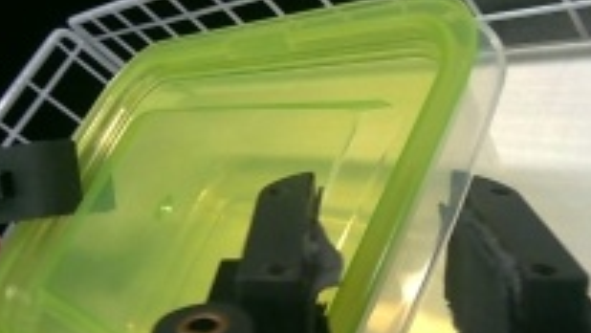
Question: is the point at x=127, y=190 behind the point at x=285, y=277 depth-wise
Answer: yes

Question: More than 30 millimeters between the camera and the point at x=497, y=322?
Answer: yes

Question: Which is nearest the camera out of the point at x=440, y=136 and the point at x=578, y=165? Answer in a sentence.
Answer: For the point at x=440, y=136 versus the point at x=578, y=165, closer to the camera is the point at x=440, y=136.

Question: I want the one farther from the camera, the point at x=540, y=256 or the point at x=236, y=144. Answer in a sentence.
Answer: Of the two, the point at x=540, y=256 and the point at x=236, y=144, the farther is the point at x=236, y=144.

